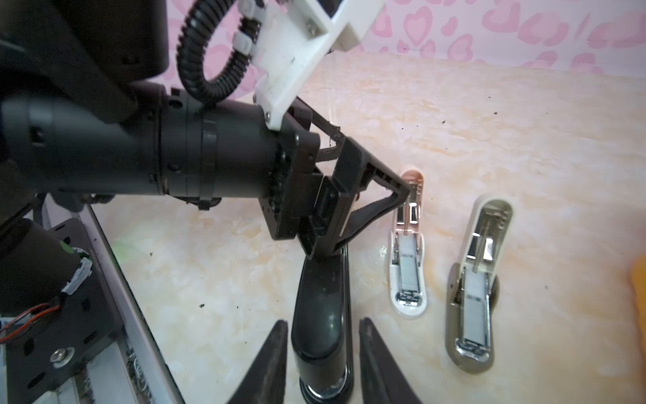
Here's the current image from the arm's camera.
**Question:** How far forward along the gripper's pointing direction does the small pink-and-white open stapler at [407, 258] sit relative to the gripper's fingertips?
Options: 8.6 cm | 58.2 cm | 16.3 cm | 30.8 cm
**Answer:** 8.6 cm

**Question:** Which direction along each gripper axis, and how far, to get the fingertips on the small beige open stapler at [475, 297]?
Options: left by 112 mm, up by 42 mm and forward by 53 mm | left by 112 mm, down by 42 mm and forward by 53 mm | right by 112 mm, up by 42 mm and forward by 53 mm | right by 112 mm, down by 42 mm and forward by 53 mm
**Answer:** right by 112 mm, down by 42 mm and forward by 53 mm

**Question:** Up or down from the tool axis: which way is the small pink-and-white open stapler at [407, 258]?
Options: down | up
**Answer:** down

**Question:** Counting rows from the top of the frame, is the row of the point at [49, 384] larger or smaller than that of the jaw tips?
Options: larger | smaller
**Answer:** larger

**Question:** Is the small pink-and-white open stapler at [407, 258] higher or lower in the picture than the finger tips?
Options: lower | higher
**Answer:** higher

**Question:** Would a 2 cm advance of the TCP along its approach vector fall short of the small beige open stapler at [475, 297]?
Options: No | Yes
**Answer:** Yes

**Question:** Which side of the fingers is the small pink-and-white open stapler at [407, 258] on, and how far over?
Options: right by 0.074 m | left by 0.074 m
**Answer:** right by 0.074 m

